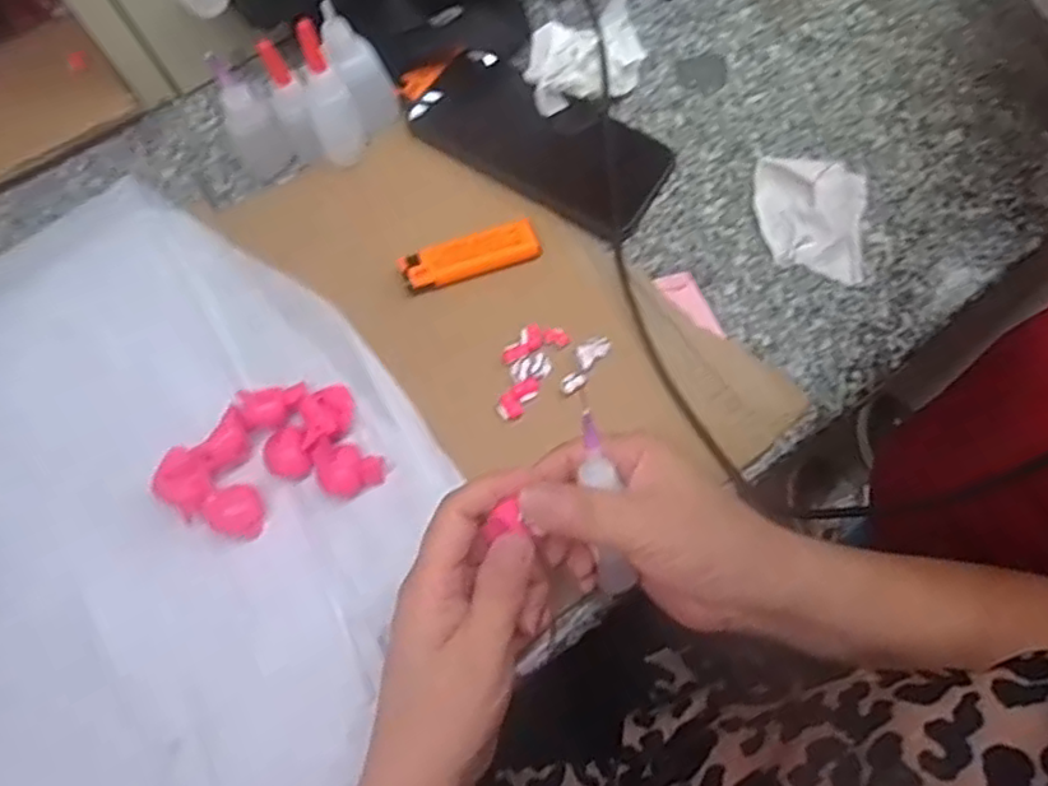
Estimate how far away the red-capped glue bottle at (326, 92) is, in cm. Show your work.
Edges: (300, 21), (352, 164)
Actual size: about 8.8 cm
Size in pixels = sqrt((352 - 300)^2 + (164 - 21)^2) = 152 px
Focal length: about 770 px
Depth = focal length * actual size / size in pixels = 770 * 8.8 / 152 = 44.6 cm
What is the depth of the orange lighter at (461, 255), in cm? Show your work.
Edges: (402, 276), (536, 235)
Actual size: about 8.2 cm
Size in pixels = sqrt((536 - 402)^2 + (276 - 235)^2) = 140 px
Depth = focal length * actual size / size in pixels = 770 * 8.2 / 140 = 45.1 cm
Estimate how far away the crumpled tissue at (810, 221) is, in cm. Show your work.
Edges: (827, 160), (827, 279)
Actual size: about 7.4 cm
Size in pixels = 279 - 160 = 119 px
Depth = focal length * actual size / size in pixels = 770 * 7.4 / 119 = 47.9 cm
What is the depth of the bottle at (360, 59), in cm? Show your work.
Edges: (323, 1), (389, 126)
Actual size: about 8.4 cm
Size in pixels = sqrt((389 - 323)^2 + (126 - 1)^2) = 141 px
Depth = focal length * actual size / size in pixels = 770 * 8.4 / 141 = 45.9 cm
